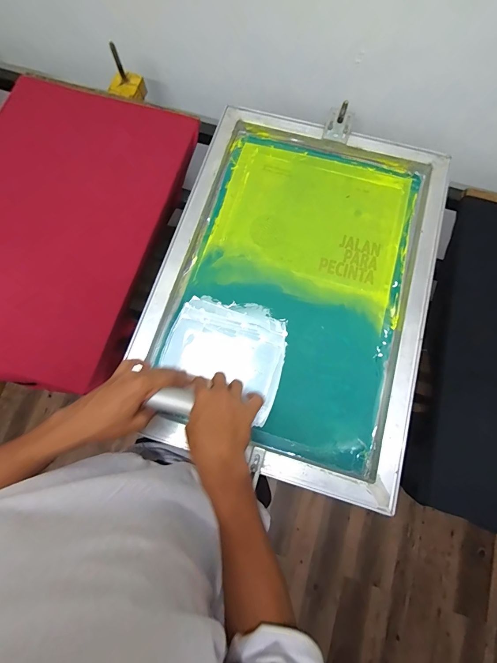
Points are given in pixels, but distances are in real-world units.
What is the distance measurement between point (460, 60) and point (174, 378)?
982 millimetres

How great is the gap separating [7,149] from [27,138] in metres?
0.045

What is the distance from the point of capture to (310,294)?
55.0cm

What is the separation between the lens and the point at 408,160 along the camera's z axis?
1.986 feet

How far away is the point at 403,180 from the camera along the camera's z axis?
24.20 inches

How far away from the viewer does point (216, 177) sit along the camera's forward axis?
60.2cm

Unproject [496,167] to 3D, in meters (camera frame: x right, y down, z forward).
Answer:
(0.632, -0.418, 0.769)

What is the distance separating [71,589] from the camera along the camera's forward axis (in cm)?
19.2

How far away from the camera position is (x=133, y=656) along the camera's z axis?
0.585ft

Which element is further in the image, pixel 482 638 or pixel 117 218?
pixel 482 638

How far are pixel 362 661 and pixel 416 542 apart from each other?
1.512 ft

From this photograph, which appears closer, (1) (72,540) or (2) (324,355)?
(1) (72,540)

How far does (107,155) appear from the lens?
668mm

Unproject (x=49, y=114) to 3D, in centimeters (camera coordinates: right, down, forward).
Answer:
(-42.6, -46.4, 64.5)

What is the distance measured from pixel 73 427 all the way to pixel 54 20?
121.9cm

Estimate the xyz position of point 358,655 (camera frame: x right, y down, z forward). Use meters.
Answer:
(0.408, 1.203, 1.122)

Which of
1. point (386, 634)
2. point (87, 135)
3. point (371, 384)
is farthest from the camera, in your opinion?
point (386, 634)

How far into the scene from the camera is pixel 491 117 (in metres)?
0.739

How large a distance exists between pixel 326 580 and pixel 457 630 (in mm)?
503

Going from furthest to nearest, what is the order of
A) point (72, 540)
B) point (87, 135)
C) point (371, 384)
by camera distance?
point (87, 135)
point (371, 384)
point (72, 540)

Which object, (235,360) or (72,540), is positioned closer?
(72,540)

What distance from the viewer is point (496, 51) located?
0.686m

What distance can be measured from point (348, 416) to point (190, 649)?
1.211 ft
